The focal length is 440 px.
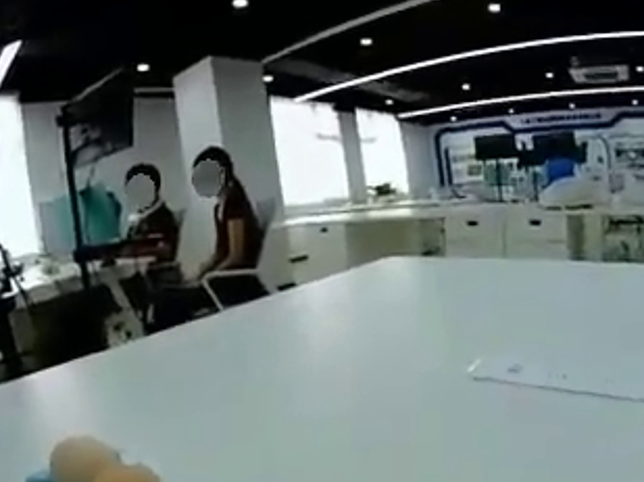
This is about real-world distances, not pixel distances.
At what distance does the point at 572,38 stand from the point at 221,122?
4014mm

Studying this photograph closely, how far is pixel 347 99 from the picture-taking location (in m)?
5.985

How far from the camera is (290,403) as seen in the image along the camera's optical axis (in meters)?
0.339

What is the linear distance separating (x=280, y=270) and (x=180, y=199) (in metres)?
1.755

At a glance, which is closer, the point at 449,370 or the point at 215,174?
the point at 449,370

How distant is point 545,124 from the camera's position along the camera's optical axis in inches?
239.04

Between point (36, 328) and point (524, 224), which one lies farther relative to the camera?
point (524, 224)

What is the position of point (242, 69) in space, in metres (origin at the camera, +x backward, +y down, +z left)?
(-4.431, -1.853, 0.786)

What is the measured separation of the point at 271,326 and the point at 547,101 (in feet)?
22.282

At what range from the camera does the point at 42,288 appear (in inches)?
64.99

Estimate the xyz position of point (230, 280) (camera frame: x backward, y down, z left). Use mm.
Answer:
(-2082, 189, 440)

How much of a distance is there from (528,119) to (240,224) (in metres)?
5.765

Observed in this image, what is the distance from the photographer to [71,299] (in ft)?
6.002

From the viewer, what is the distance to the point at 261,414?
1.070ft

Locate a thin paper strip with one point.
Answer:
(605, 387)

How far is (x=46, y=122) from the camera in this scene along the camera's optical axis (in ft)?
12.787

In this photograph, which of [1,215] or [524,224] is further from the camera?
[1,215]

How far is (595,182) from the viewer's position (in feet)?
7.889
